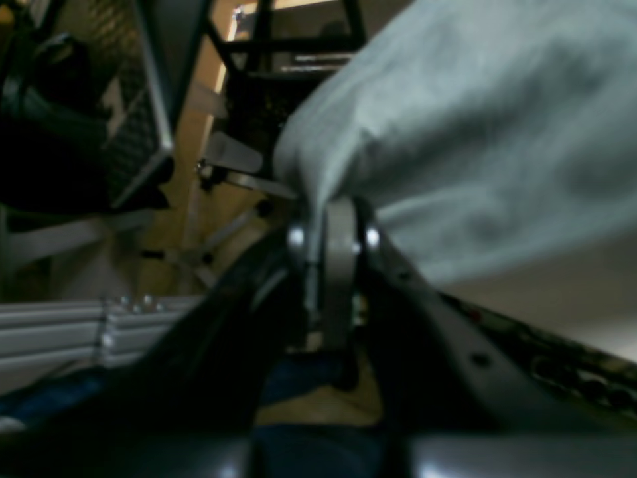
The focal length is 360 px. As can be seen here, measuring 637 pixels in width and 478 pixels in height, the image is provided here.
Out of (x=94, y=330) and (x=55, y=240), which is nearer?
(x=94, y=330)

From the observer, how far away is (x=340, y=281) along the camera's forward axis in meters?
0.095

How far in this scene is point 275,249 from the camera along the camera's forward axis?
95 mm

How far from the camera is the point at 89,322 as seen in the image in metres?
0.409

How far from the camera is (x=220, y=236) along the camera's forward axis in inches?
60.29

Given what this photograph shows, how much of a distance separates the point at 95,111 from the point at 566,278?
52.3cm

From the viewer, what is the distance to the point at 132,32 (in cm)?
40.5

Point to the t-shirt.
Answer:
(523, 133)

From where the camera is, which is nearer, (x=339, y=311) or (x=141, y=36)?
(x=339, y=311)

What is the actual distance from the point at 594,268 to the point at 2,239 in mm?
1052

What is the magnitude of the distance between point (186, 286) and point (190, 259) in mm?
121

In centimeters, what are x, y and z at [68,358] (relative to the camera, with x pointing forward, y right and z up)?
(39.2, -27.2, -13.0)

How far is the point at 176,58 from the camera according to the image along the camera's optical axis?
35.9 centimetres

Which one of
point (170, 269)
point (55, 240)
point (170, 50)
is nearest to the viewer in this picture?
point (170, 50)

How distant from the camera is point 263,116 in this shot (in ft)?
3.308

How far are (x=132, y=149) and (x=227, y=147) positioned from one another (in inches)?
23.28

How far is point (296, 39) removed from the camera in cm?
83.3

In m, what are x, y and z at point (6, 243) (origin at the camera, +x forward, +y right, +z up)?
(0.812, -0.700, -0.010)
